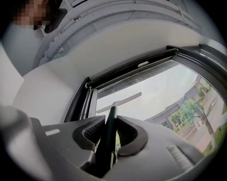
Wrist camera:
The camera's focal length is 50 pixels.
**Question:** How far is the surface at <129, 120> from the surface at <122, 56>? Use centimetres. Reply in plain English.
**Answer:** Straight-line distance, the surface at <129, 120> to the surface at <122, 56>: 43.6 cm.

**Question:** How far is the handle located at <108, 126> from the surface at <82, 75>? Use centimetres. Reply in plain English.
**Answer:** Straight-line distance, the handle located at <108, 126> to the surface at <82, 75>: 47.4 cm.

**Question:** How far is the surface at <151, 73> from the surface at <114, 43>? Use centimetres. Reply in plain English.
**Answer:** Straight-line distance, the surface at <151, 73> to the surface at <114, 43>: 34.4 cm.

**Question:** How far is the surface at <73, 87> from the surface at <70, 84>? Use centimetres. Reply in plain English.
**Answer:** Straight-line distance, the surface at <73, 87> to the surface at <70, 84>: 2.9 cm.

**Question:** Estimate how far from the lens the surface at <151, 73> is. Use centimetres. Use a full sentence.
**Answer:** The surface at <151, 73> is at a depth of 32.6 cm.

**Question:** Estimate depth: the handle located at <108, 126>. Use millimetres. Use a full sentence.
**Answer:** The handle located at <108, 126> sits 83 mm from the camera.

